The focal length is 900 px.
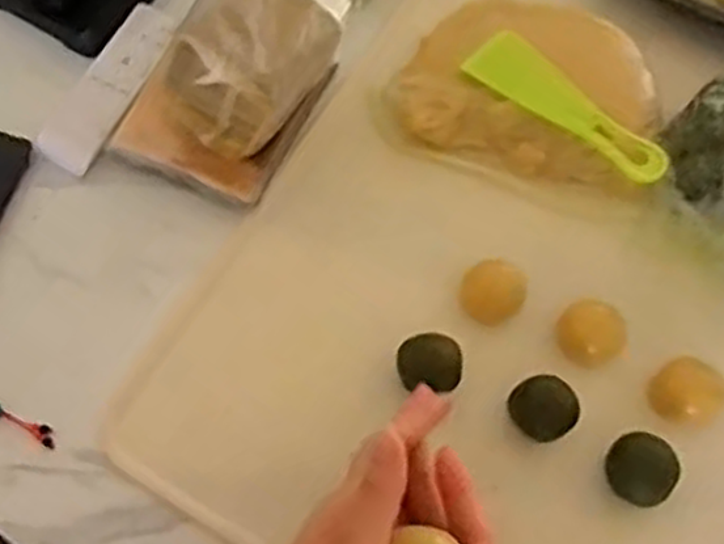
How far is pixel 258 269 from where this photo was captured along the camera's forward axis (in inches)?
22.76

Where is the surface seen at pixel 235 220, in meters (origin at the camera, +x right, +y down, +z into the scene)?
(-0.085, -0.033, 0.588)

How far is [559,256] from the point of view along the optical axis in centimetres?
59.8

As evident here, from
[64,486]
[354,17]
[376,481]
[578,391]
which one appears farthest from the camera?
[354,17]

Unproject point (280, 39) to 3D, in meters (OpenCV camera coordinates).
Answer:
(-0.049, -0.134, 0.532)

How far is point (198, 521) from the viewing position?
50.7 cm

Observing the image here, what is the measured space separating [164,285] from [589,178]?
0.940 feet

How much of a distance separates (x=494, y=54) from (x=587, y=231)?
5.11 inches

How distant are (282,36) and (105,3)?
169 mm

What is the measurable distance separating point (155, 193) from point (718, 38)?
16.40 inches

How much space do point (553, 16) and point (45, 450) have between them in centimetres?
43.9

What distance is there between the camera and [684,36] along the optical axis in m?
0.70

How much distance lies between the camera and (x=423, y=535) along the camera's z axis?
41.0cm

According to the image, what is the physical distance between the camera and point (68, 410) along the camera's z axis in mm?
528

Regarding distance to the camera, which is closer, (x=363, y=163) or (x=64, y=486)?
(x=64, y=486)

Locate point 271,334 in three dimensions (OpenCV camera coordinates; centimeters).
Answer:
(-5.8, 4.0, 56.2)

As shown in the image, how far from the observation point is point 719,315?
1.931 feet

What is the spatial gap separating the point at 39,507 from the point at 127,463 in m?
0.06

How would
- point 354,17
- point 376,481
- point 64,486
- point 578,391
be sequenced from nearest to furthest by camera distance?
point 376,481
point 64,486
point 578,391
point 354,17

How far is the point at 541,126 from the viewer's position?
24.11 inches

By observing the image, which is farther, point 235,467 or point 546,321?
point 546,321

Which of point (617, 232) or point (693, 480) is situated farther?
point (617, 232)

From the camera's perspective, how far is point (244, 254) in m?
0.58
